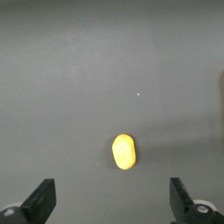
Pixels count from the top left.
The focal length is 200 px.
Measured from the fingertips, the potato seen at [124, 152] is 328 mm away.
